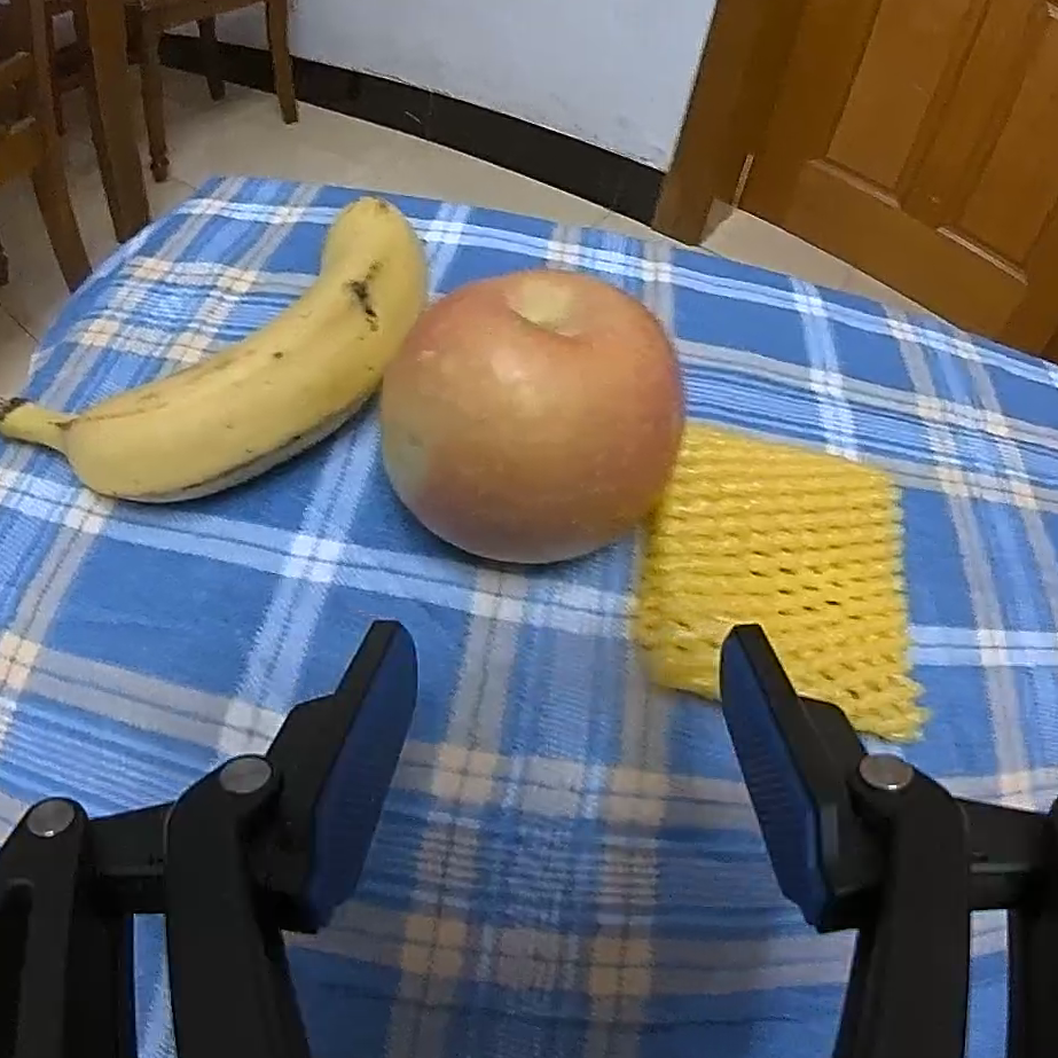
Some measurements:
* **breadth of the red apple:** 0.065 metres
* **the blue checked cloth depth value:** 0.111 metres
